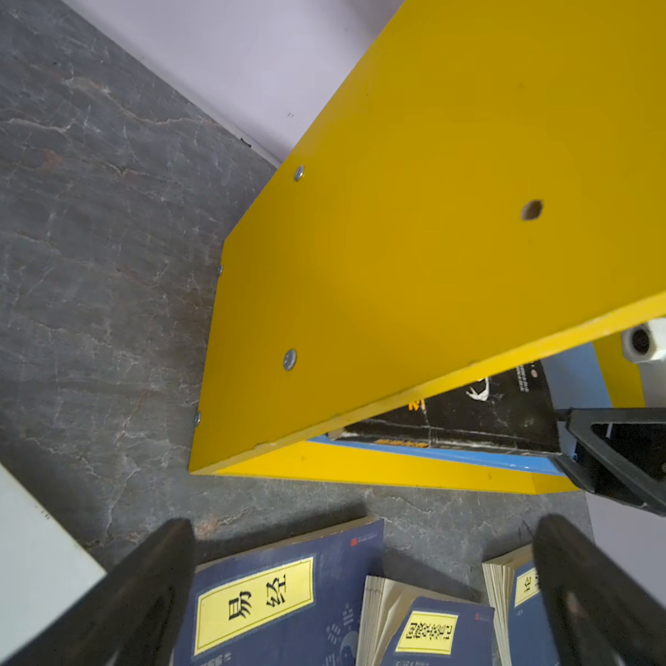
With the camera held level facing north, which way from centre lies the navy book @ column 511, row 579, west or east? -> east
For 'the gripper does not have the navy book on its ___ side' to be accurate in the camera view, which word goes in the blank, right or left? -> left
